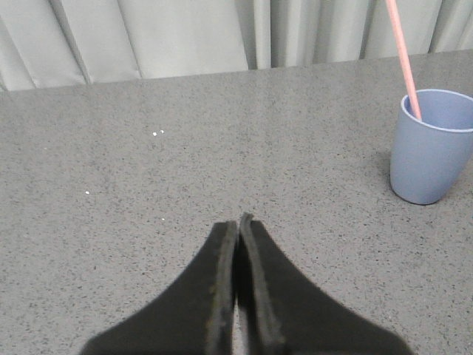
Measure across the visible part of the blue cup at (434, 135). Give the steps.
True size ≈ 12.1 cm
Edge pixels: (422, 204), (443, 90)
Size in pixels = √((443 - 422)² + (204 - 90)²) = 116 px
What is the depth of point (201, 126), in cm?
53.5
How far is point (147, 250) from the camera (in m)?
0.362
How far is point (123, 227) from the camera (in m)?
0.387
